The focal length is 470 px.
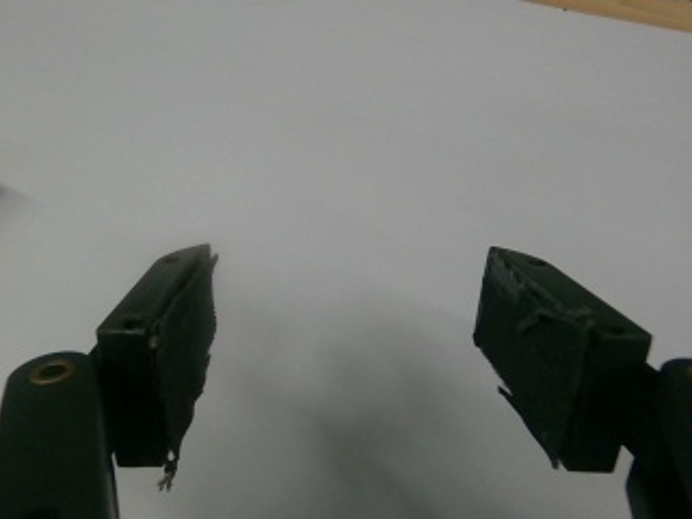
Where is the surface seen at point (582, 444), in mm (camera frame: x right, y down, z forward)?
(37, 29, 78)

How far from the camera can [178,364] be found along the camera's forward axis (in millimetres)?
75

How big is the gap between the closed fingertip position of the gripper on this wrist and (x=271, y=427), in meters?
0.056

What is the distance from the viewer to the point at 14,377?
0.062m

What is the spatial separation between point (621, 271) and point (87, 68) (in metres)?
0.277

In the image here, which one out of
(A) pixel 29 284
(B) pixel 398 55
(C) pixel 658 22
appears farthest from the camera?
(C) pixel 658 22

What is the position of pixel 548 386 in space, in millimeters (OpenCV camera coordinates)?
(34, 21, 82)

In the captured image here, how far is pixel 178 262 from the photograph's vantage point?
8.6 cm

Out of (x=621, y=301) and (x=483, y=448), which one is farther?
(x=621, y=301)

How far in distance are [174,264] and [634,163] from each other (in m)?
0.218

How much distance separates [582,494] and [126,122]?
23.4 centimetres

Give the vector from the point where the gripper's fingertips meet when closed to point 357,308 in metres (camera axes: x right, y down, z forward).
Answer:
(0.006, 0.011, 0.055)

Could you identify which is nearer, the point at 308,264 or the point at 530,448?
the point at 530,448

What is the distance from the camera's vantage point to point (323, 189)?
202mm

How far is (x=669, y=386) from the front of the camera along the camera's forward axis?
69 mm

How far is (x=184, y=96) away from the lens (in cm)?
23.6

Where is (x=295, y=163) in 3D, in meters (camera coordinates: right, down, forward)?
(-0.023, -0.043, 0.211)

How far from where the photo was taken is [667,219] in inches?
8.06

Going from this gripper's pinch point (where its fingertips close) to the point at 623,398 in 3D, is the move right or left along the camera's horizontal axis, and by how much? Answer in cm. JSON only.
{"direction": "right", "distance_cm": 4.4}

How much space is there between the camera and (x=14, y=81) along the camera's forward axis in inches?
9.36

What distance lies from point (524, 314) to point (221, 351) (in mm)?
101

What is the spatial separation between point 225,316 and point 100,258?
57 mm

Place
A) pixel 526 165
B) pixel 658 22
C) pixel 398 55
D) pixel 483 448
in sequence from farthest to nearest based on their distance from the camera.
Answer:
pixel 658 22 → pixel 398 55 → pixel 526 165 → pixel 483 448

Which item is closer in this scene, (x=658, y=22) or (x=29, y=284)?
(x=29, y=284)

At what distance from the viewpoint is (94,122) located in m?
0.220

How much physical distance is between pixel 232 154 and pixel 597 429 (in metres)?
0.179

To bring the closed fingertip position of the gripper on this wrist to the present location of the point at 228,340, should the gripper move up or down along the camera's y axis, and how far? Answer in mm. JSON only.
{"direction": "down", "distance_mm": 21}
